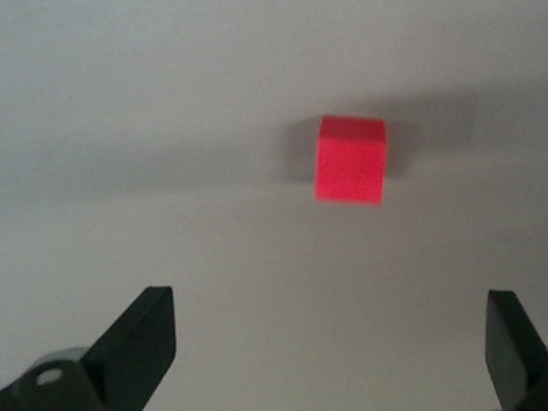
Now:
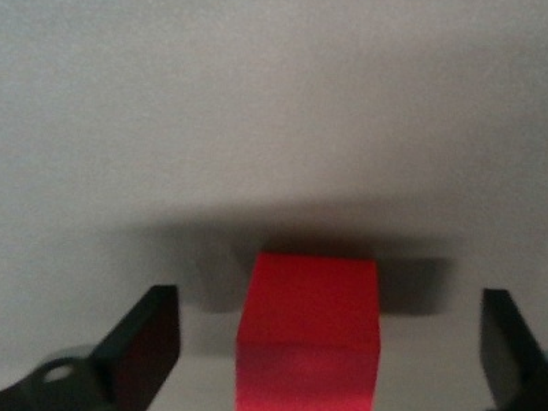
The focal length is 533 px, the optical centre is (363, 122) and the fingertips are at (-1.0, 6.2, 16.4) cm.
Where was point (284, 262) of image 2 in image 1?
[340, 122]
